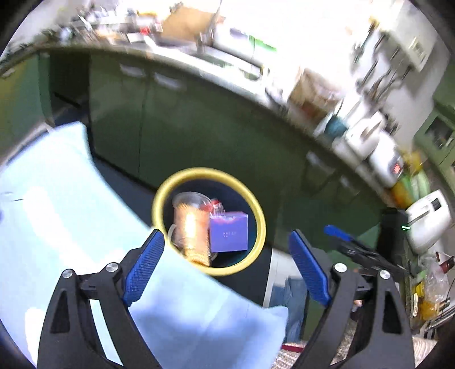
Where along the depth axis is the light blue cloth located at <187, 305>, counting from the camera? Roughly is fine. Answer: around 186 millimetres
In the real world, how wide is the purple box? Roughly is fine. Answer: around 82 millimetres
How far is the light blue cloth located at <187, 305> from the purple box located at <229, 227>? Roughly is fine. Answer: around 202 millimetres
